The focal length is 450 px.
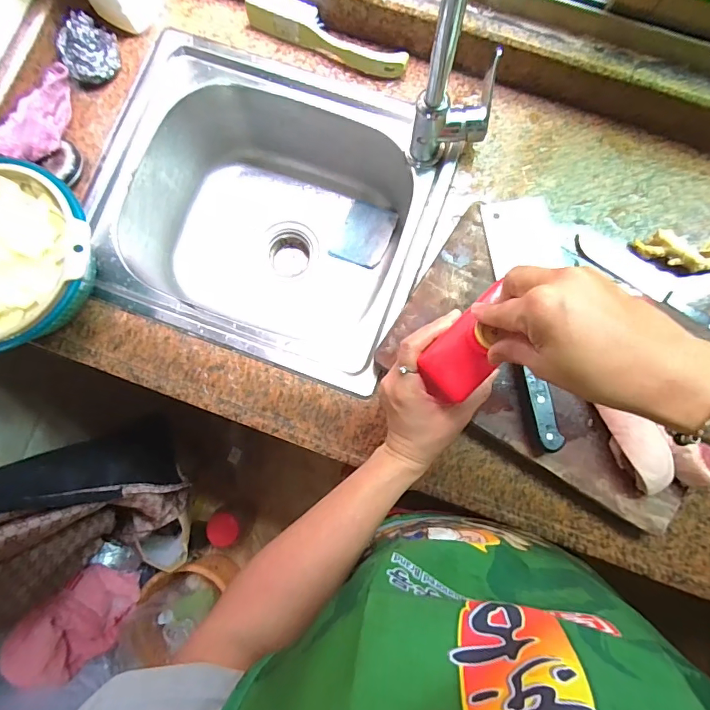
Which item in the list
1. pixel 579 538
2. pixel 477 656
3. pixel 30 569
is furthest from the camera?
pixel 30 569

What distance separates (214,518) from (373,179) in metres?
0.95

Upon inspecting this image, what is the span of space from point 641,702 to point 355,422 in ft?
1.28

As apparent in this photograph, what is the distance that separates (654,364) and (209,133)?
2.336ft

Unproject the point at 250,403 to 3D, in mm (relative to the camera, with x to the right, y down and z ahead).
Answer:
(-129, 60, 554)

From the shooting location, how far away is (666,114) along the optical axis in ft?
1.83

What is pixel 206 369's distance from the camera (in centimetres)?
56.1

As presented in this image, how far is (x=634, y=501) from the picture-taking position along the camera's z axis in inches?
19.78

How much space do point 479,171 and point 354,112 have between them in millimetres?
194

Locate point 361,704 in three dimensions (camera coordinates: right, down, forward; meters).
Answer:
(0.003, 0.157, 0.201)

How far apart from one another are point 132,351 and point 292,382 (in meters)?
0.21

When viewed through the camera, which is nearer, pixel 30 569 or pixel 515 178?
pixel 515 178

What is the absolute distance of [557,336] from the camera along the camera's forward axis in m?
0.26

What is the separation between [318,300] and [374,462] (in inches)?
16.87

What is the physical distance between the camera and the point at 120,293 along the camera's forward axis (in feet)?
1.93

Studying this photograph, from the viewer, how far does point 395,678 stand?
21.1 centimetres

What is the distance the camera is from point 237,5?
0.64 m

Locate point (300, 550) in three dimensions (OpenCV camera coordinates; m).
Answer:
(-0.044, 0.161, 0.367)

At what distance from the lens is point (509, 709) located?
176mm

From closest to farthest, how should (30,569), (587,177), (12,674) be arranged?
1. (587,177)
2. (30,569)
3. (12,674)

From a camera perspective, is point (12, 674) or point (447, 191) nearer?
point (447, 191)

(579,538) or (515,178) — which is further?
(515,178)

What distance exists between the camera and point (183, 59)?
2.076ft
